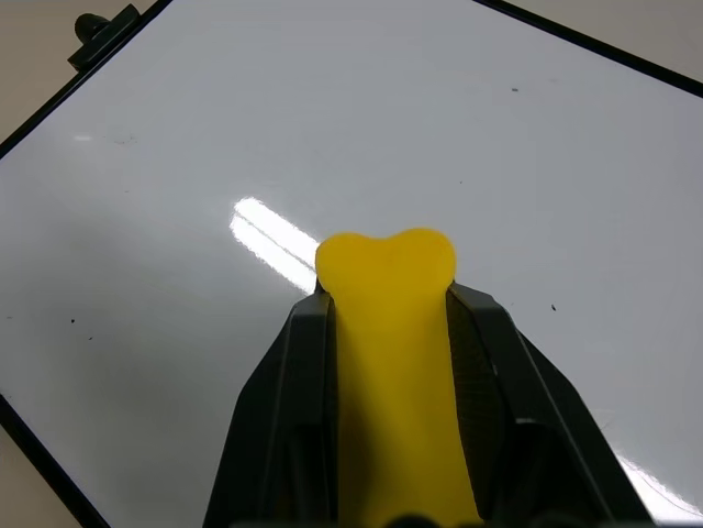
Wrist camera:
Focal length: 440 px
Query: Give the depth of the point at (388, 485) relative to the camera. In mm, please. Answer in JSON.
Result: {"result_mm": 84}
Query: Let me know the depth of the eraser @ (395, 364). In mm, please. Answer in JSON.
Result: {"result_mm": 91}
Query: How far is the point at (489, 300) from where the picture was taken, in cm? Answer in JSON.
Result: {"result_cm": 8.8}
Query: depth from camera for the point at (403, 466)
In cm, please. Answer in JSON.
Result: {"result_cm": 8.4}
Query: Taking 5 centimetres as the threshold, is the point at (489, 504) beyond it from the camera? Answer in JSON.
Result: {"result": true}
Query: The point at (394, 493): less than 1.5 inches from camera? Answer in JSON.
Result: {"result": false}
